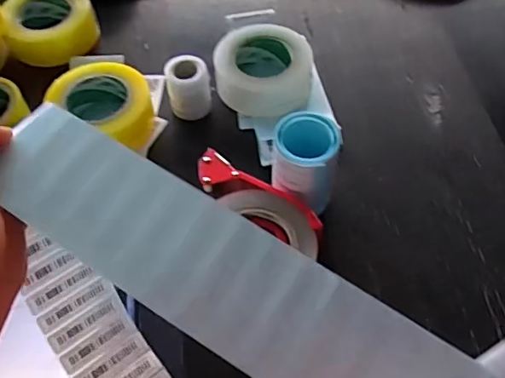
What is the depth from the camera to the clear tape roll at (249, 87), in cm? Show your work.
Opposite edges: (213, 64), (313, 64)
True size across the line of sight: about 12.9 cm
Size in pixels = 313 - 213 = 100 px
Focal length: about 520 px
Depth = focal length * true size / size in pixels = 520 * 12.9 / 100 = 67.1 cm
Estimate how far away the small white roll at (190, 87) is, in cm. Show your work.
Opposite edges: (187, 54), (187, 120)
True size across the line of sight: about 8.3 cm
Size in pixels = 120 - 54 = 66 px
Depth = focal length * true size / size in pixels = 520 * 8.3 / 66 = 65.4 cm
